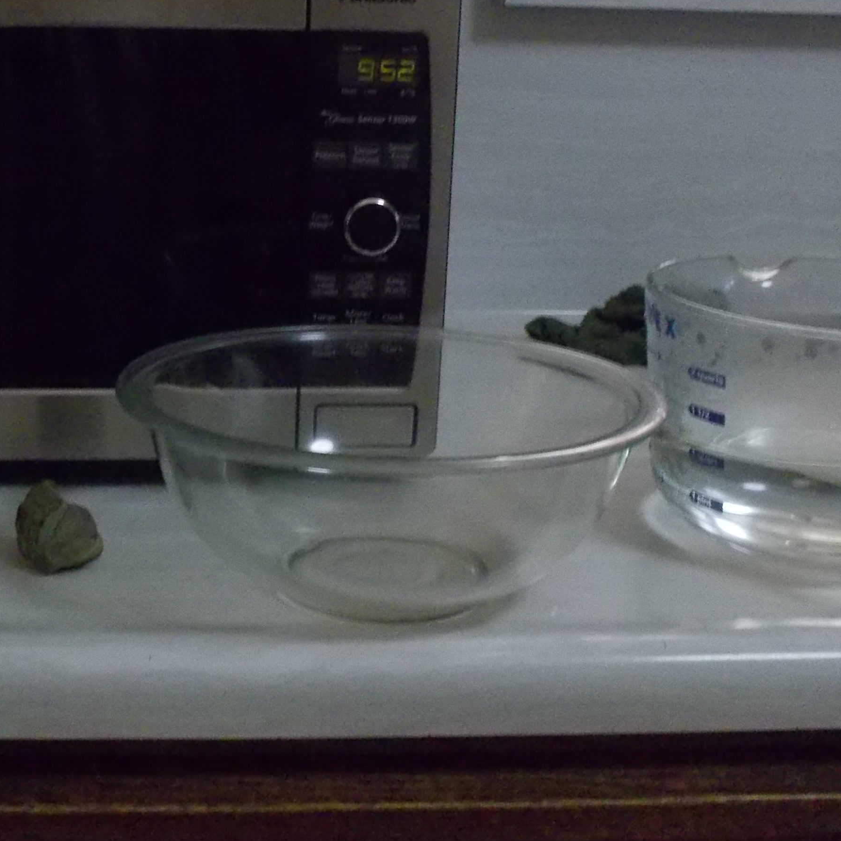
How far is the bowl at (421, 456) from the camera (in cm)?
69.8
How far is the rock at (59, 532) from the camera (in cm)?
70.8
